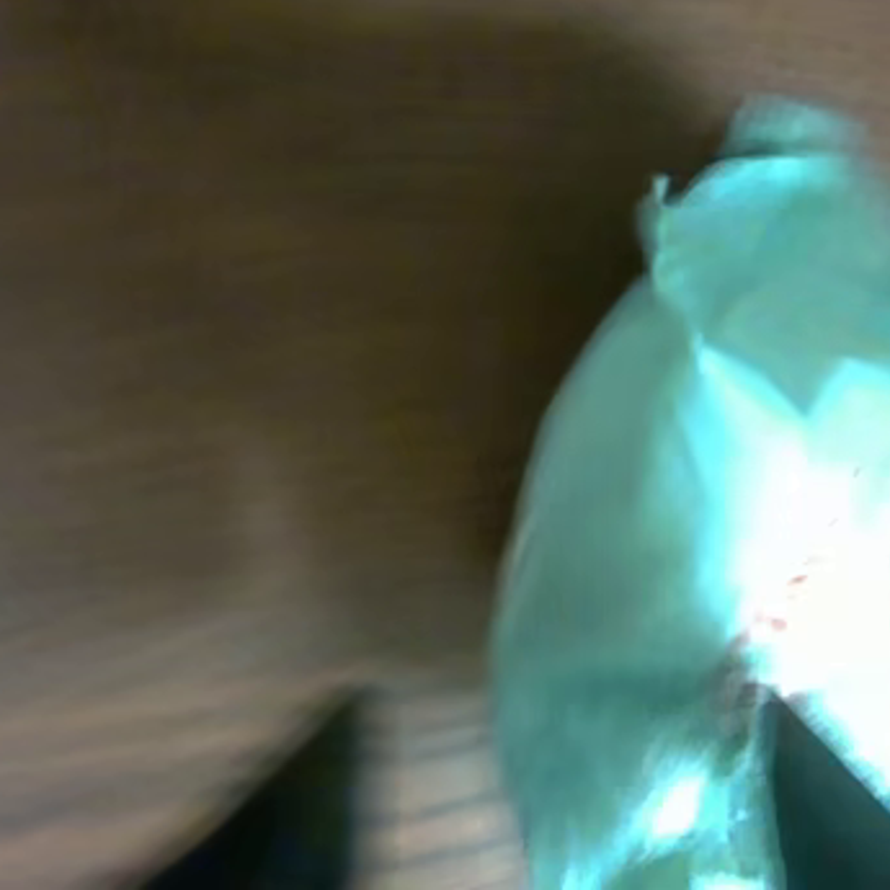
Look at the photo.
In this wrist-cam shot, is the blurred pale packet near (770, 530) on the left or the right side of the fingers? Right.
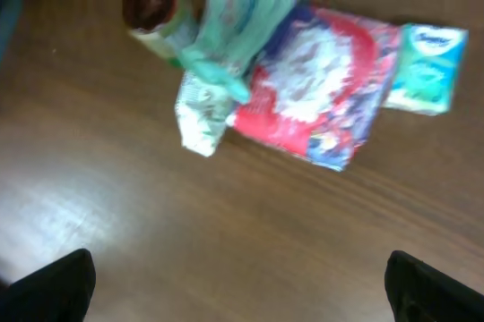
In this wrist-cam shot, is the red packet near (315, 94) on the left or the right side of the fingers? Right.
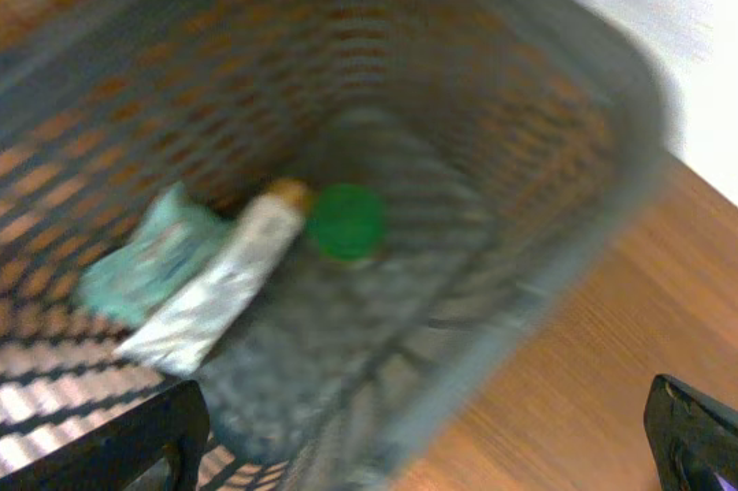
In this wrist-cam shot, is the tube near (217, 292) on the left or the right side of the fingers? Left.
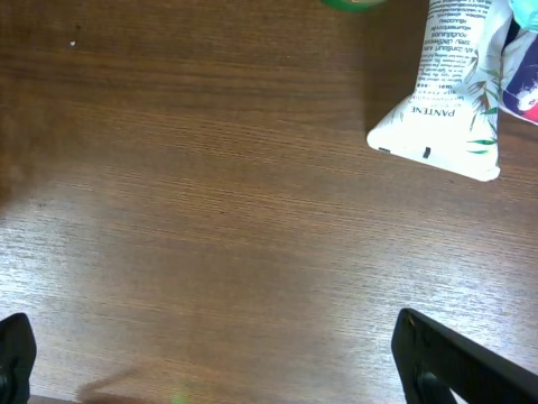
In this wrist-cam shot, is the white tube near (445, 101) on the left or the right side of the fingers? Right.
